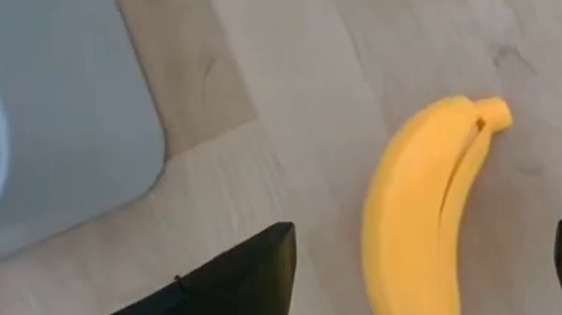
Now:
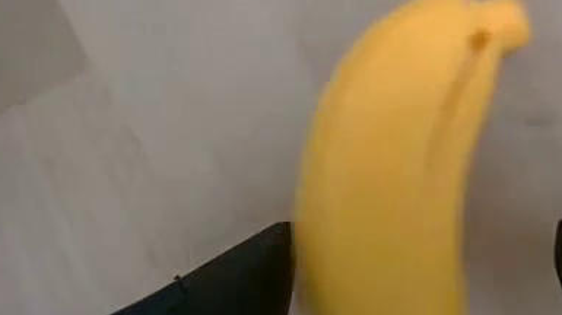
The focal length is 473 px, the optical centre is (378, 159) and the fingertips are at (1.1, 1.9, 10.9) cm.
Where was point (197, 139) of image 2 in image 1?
[315, 166]
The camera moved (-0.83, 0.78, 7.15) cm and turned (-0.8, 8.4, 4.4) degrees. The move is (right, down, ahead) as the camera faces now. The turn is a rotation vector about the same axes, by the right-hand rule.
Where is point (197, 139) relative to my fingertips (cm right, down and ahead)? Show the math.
In image 1: (315, 166)
Lens distortion: small
Without the rotation = (315, 166) rotated by (0.8, -8.4, -4.4) degrees = (243, 167)
Disparity in x = 243 - 197 = 46 px
Pixels from centre = 243 - 378 = -135 px
Depth = (focal length * move right - pixels from centre * move ahead) / disparity = (473 * (-0.83) - (-135) * 7.15) / 46 = (-392.59 - (-965.25)) / 46 = 572.66 / 46 = 12.4 cm
Right of the camera = (x - centre x) * depth / focal length = (197 - 378) * 12.4 / 473 = -4.7 cm
Down from the camera = (y - centre y) * depth / focal length = (139 - 159) * 12.4 / 473 = -0.5 cm
From the fingertips = (right, down, depth) - fingertips = (-4.7, -0.5, 12.4) - (1.1, 1.9, 10.9) = (-5.8, -2.4, 1.5) cm
Is that point where the fingertips would close? no
